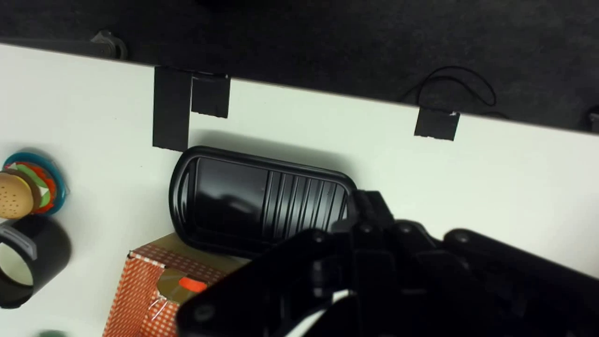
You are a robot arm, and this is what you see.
Which sits in front relative to the camera, pixel (111, 150) or pixel (530, 19)?
A) pixel (111, 150)
B) pixel (530, 19)

A

Of the two, pixel (199, 283) and pixel (84, 212), which is closest to the camera?
A) pixel (199, 283)
B) pixel (84, 212)

A

Check whether the distance from the camera to pixel (329, 194) is below 100 cm.
A) No
B) Yes

B

Work out how far pixel (199, 283) is from pixel (530, 19).
A) 214 cm
B) 126 cm

B

Depth to pixel (525, 112), please.
A) 77 cm
B) 182 cm
C) 51 cm
D) 119 cm

D

Let me know the depth of pixel (384, 55).
A) 117 cm
B) 68 cm

A

I need the actual distance from pixel (384, 55) to pixel (329, 194), not the on-screen one.
A) 44 cm
B) 86 cm

B

